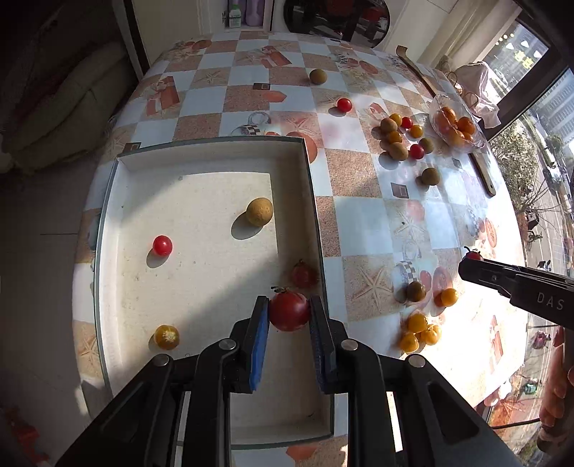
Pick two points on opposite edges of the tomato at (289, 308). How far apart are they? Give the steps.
True size ~ 2.3 cm
Edges: (289, 290), (289, 332)
Size in pixels = 332 - 290 = 42 px
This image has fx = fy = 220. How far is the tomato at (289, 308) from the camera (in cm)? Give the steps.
Distance from the camera = focal length * true size / size in pixels = 220 * 2.3 / 42 = 12.0 cm
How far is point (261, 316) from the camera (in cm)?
9.4
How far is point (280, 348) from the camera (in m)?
0.19
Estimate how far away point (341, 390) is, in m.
0.06
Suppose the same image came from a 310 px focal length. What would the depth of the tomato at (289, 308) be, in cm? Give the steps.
Distance from the camera = focal length * true size / size in pixels = 310 * 2.3 / 42 = 17.0 cm
